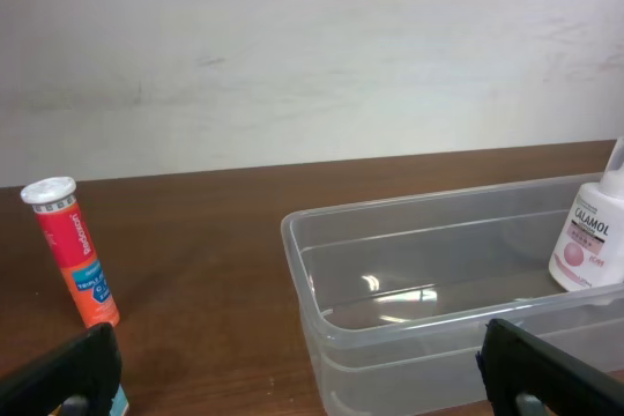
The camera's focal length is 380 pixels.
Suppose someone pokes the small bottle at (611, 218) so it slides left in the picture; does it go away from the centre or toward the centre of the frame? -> toward the centre
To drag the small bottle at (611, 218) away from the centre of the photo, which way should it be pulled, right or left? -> right
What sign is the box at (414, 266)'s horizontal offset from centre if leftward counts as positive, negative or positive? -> negative
